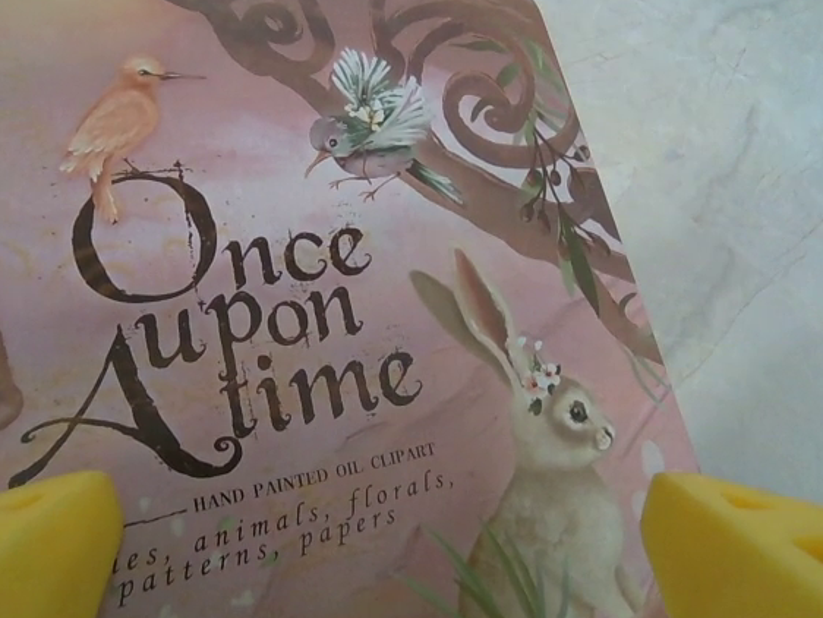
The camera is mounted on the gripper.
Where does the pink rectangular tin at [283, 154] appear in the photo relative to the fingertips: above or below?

Above.

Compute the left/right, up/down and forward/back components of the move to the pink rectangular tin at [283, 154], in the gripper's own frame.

0.020 m to the left / 0.045 m up / 0.052 m forward.

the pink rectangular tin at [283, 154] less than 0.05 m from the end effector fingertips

No.

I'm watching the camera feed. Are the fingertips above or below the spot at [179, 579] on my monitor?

Above.

